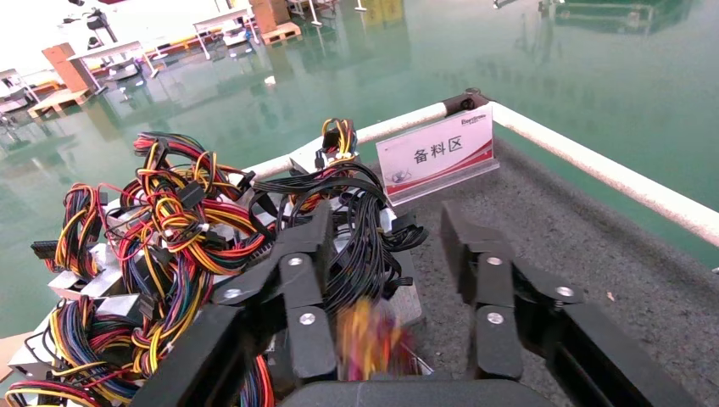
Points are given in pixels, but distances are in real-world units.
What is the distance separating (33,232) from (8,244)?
0.507 ft

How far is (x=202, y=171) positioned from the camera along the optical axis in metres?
0.404

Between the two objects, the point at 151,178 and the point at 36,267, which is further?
the point at 36,267

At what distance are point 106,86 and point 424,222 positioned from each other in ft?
24.589

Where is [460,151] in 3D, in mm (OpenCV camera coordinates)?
(164, -94, 618)

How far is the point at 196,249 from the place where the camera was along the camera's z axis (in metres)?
0.277

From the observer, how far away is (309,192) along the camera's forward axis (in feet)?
1.011

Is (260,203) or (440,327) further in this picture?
(440,327)

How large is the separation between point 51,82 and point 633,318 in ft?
25.545

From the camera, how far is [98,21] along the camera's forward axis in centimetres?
582.0

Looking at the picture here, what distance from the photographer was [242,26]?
276.07 inches

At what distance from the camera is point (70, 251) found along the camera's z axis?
370mm

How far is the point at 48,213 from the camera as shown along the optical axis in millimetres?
2870

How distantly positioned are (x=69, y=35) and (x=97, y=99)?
1.125 metres

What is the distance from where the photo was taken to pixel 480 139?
61.9cm

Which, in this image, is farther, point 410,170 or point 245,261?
point 410,170

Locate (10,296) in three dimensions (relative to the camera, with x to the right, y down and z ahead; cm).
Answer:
(-201.1, 50.9, 209.6)
